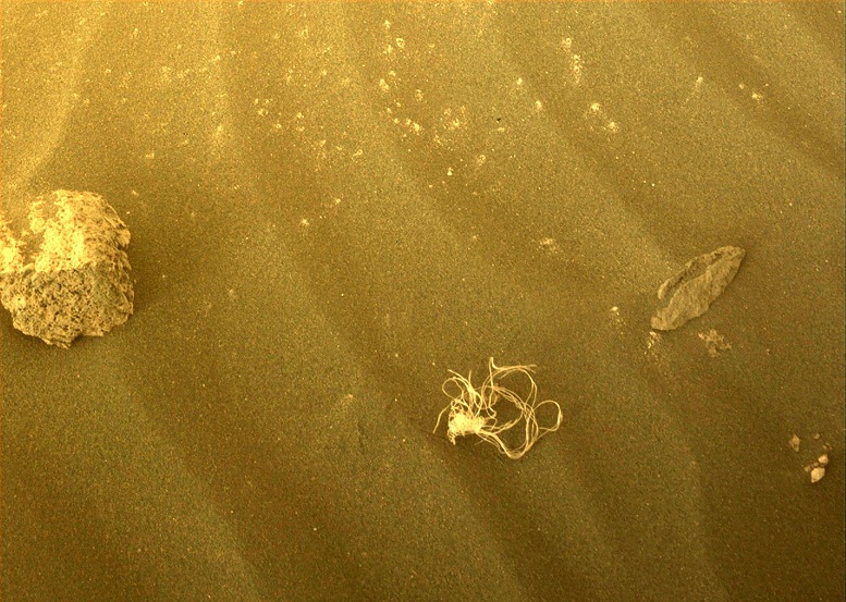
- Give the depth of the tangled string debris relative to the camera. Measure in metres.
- ~1.57 m
